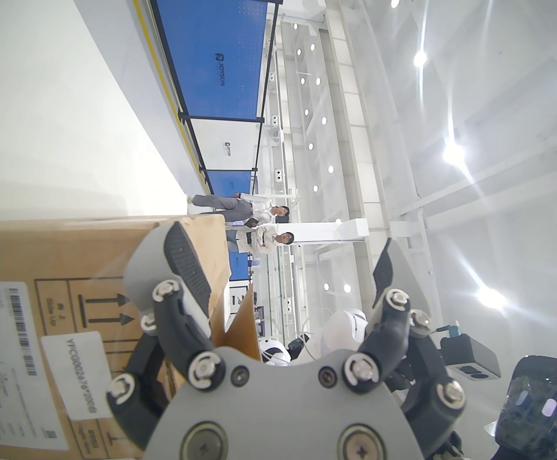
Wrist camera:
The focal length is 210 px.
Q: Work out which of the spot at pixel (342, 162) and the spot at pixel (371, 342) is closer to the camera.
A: the spot at pixel (371, 342)
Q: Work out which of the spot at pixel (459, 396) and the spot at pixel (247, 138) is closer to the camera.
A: the spot at pixel (459, 396)
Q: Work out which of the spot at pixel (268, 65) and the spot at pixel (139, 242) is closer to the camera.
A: the spot at pixel (139, 242)
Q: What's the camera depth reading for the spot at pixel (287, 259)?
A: around 7.49 metres
